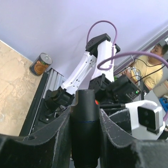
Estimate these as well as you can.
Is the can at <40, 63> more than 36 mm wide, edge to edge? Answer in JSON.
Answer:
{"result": true}
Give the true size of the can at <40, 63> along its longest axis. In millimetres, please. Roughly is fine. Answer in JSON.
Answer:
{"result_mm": 128}
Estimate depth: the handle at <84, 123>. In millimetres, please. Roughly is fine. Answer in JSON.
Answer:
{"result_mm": 106}
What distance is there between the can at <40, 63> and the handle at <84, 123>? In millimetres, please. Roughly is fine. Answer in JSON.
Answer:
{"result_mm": 662}
